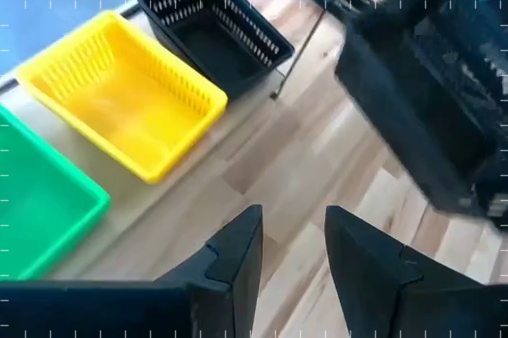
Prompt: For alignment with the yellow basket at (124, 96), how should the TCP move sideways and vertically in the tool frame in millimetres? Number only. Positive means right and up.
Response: [-177, 8]

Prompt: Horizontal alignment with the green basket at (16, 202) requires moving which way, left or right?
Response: left

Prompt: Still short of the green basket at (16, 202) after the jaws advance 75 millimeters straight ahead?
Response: yes

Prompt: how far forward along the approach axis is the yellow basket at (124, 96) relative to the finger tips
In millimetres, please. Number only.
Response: 263

